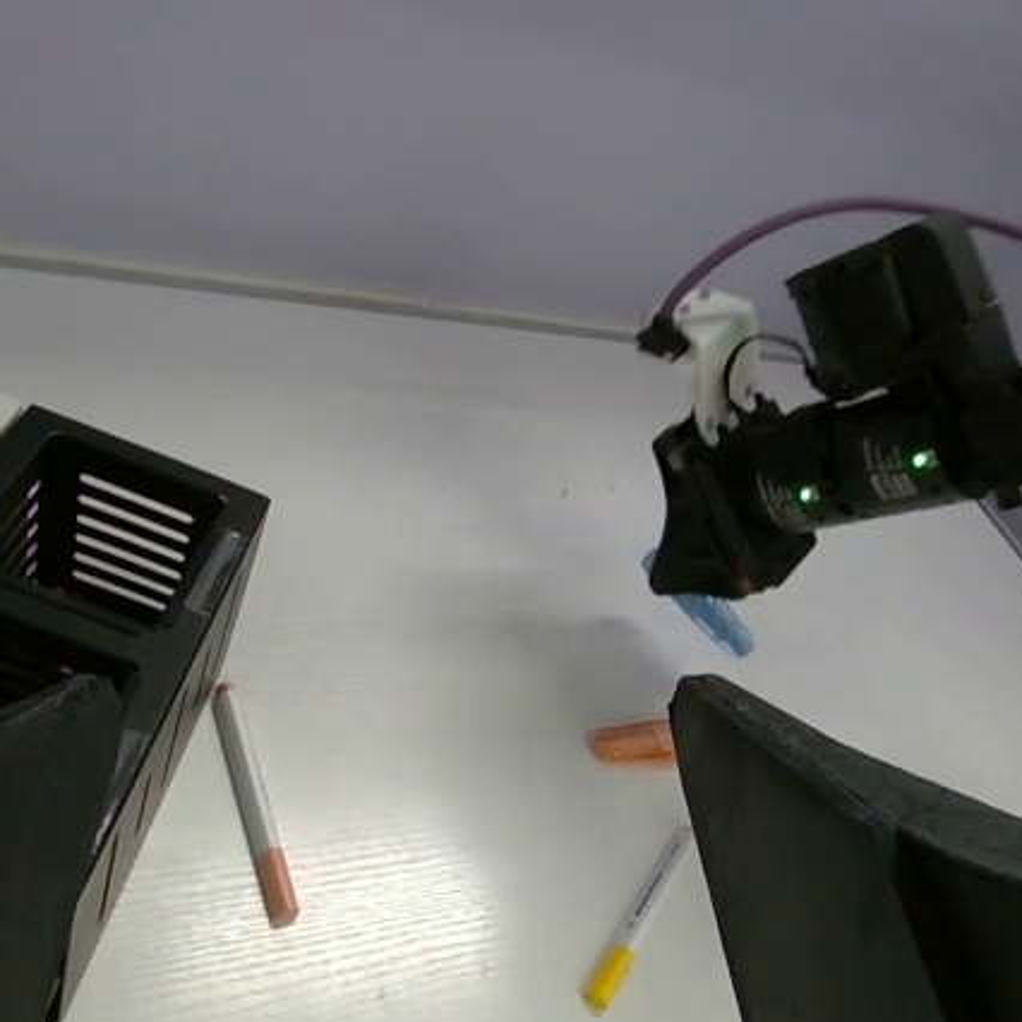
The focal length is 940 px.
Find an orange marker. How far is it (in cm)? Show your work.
Location: (248, 785)
Opposite edges: (220, 684), (287, 925)
Size in pixels = √((287 - 220)² + (925 - 684)²) = 250 px
Actual size ≈ 12.2 cm
Depth = focal length × actual size / size in pixels = 940 × 12.2 / 250 = 45.9 cm
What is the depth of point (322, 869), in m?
0.436
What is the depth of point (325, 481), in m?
0.599
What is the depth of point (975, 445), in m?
0.383
